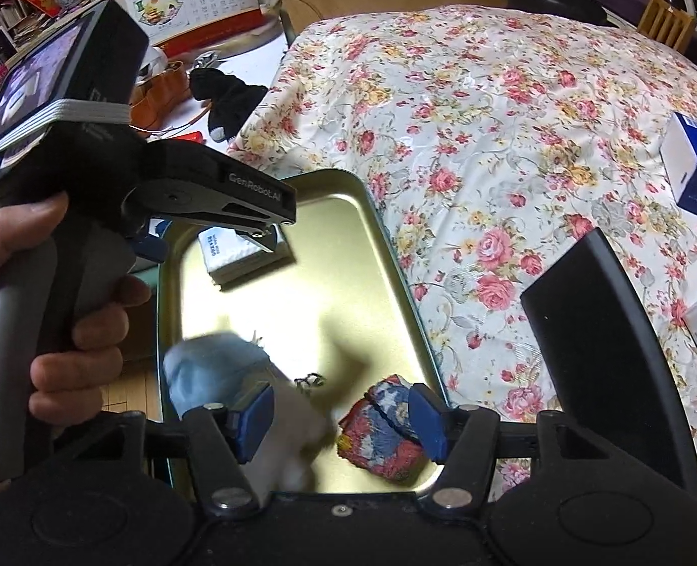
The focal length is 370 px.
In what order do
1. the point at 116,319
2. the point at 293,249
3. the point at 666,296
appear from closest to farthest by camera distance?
the point at 116,319
the point at 666,296
the point at 293,249

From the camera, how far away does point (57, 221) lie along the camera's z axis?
96 millimetres

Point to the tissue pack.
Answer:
(233, 263)

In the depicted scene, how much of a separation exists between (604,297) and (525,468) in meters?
0.107

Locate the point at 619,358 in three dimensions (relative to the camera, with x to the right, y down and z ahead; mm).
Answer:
(133, 35, 148)

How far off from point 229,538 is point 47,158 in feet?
0.375

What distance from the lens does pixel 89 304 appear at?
0.125 meters

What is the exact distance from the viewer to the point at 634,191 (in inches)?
9.76

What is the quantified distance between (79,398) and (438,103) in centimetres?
35.8

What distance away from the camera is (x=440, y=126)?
1.014 feet

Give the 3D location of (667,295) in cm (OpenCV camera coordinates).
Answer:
(22.6, 0.6, 19.6)

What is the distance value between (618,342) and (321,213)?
10.90 inches

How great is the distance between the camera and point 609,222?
23.4cm

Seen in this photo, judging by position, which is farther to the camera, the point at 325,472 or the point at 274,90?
the point at 274,90

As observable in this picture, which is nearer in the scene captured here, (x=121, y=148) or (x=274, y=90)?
(x=121, y=148)

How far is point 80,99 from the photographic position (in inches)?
3.40

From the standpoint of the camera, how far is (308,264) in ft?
1.076

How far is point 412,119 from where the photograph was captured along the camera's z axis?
321 mm
